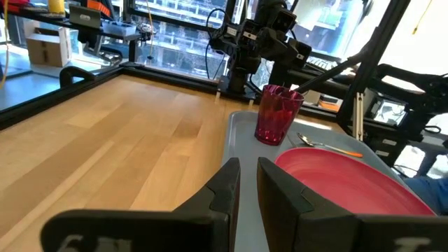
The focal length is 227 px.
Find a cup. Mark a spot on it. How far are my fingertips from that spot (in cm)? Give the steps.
Where the fingertips would meet: at (247, 167), depth ~ 11.0 cm
Cup: at (278, 114), depth ~ 46.1 cm
Ahead = object depth - fingertip depth = 46.1 - 11.0 = 35.1 cm
Right of the fingertips ~ 9.6 cm
Down from the fingertips ~ -4.7 cm
Total distance = sqrt(ahead**2 + right**2 + down**2) = sqrt(35.1**2 + 9.6**2 + (-4.7)**2) = 36.7 cm
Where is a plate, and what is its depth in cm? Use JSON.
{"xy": [350, 178], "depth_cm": 42.8}
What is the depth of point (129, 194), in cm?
28.5
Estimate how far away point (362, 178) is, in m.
0.432
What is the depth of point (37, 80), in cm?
238.9
